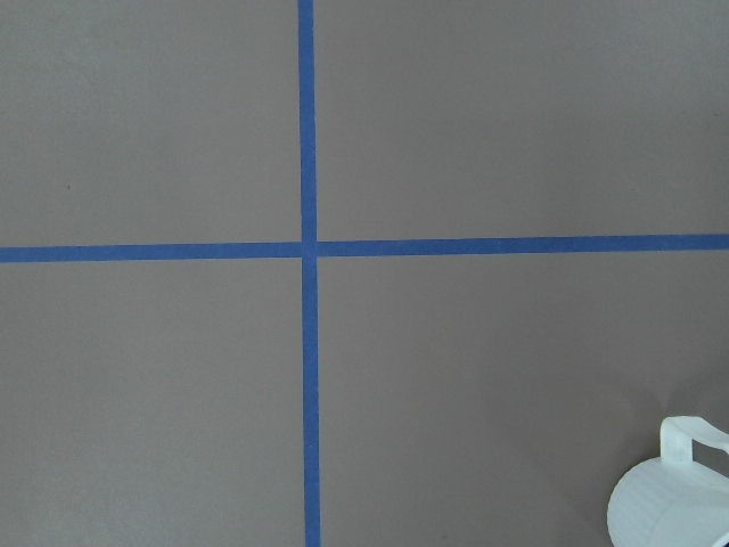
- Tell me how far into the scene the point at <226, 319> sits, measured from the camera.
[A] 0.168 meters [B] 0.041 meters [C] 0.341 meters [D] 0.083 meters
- C
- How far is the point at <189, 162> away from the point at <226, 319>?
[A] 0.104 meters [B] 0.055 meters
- A
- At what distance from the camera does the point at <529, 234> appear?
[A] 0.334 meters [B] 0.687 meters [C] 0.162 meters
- A
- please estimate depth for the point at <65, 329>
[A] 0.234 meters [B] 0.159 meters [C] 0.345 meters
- C
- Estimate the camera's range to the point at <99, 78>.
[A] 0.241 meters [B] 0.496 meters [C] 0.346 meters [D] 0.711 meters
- C
